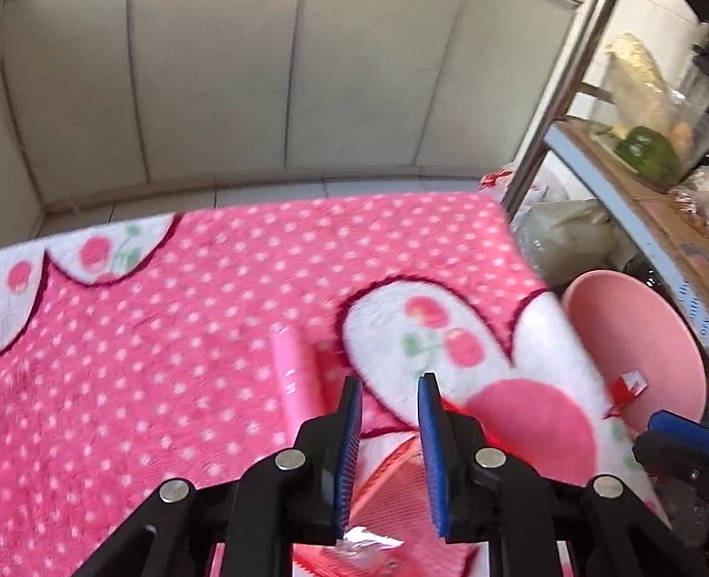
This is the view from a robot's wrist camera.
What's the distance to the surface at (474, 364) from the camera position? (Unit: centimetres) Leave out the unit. 26
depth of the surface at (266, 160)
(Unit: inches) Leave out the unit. 40
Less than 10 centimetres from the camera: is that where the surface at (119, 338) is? No.
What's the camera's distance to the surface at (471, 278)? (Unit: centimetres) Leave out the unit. 30
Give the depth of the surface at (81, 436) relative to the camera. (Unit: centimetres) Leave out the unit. 18
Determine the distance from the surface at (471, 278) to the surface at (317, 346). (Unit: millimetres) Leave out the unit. 139
